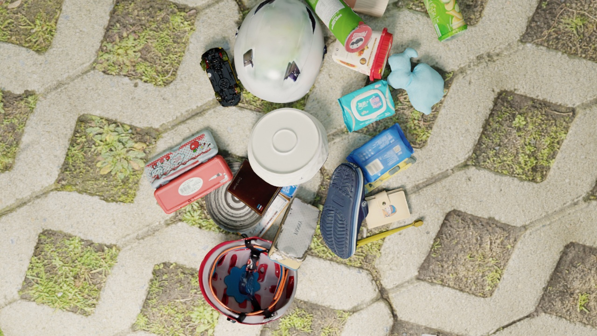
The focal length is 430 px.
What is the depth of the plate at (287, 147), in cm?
104.6
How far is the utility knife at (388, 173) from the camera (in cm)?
110.9
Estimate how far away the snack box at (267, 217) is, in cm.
111.8
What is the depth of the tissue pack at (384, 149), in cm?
108.2
